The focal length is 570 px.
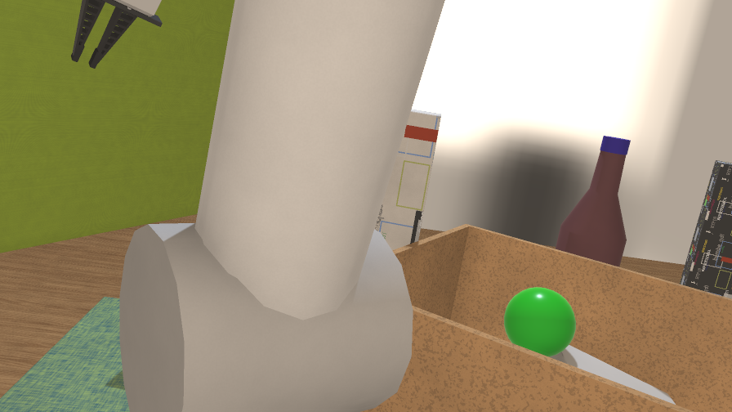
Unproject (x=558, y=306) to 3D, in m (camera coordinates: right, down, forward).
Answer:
(0.178, 0.093, 0.530)

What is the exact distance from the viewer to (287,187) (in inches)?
9.00

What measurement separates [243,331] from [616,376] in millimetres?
447

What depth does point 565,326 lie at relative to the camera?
1.726 ft

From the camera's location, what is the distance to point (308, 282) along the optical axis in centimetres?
24.9

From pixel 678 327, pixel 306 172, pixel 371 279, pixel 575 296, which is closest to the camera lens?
pixel 306 172

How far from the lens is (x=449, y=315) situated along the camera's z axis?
71.5cm

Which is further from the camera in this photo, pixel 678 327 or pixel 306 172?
pixel 678 327

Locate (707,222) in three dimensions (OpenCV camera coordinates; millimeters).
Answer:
(372, 18, 625)

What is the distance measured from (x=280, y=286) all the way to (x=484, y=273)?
1.579ft

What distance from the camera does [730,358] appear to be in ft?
1.86

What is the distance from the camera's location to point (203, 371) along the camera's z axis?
0.756 ft

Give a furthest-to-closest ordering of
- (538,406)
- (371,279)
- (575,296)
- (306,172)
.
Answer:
1. (575,296)
2. (538,406)
3. (371,279)
4. (306,172)

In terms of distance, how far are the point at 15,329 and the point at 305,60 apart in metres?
2.74

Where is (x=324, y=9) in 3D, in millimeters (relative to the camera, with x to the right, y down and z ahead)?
(-15, -69, 203)

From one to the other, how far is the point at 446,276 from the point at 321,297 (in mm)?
430

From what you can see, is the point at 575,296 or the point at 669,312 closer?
the point at 669,312

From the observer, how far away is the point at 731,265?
62.1cm

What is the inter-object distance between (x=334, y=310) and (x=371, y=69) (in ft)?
0.38

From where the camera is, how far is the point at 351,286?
0.28 metres

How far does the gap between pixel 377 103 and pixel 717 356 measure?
526mm

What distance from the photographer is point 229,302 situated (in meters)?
0.24
